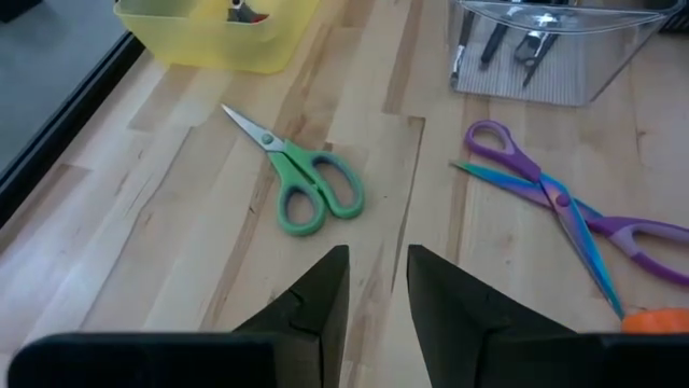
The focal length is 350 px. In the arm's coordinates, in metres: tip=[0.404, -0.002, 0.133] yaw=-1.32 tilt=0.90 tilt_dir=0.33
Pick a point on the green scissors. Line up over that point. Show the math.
Green scissors: pixel (295, 161)
Spot straight below the gripper: (386, 337)
Gap right in the picture: about -0.072 m
Gap up in the picture: about 0.145 m
Picture right, in the arm's axes = (cos(yaw), sin(yaw)) = (cos(-1.32), sin(-1.32)) = (0.248, -0.969)
Picture up, in the arm's axes = (-sin(yaw), cos(yaw)) = (0.969, 0.248)
Move = gap right * picture right + gap up * picture up = -0.072 * (0.248, -0.969) + 0.145 * (0.969, 0.248) = (0.123, 0.106) m
Goal = tip + move = (0.404, -0.002) + (0.123, 0.106) = (0.527, 0.104) m
Distance to move = sqrt(0.123^2 + 0.106^2) = 0.162 m
Lined up already (within 0.02 m)? 0.162 >= 0.02, so no
